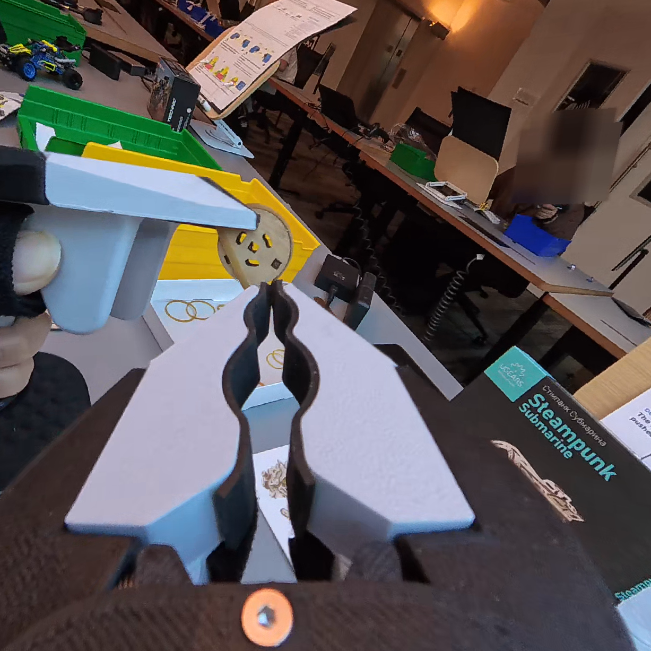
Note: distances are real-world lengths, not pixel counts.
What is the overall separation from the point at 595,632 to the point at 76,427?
0.08m

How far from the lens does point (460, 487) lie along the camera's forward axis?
0.239ft

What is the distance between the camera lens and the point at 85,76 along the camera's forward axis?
3.780ft

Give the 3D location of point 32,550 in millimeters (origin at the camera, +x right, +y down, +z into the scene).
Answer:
(-42, 32, 56)

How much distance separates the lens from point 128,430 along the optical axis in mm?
76

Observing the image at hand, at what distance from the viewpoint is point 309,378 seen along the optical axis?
0.10 m

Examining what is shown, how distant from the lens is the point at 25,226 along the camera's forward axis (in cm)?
13.0

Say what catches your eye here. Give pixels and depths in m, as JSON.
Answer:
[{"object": "round wooden disc", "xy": [258, 246], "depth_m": 0.146}]

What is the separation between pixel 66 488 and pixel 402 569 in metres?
0.05

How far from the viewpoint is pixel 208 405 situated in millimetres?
83

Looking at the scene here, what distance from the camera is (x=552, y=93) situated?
460.8 centimetres

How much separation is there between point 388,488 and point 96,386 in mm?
381

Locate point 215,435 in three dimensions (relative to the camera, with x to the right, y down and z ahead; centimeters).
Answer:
(-2.1, 2.0, 7.7)

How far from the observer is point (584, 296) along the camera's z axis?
192.7 centimetres
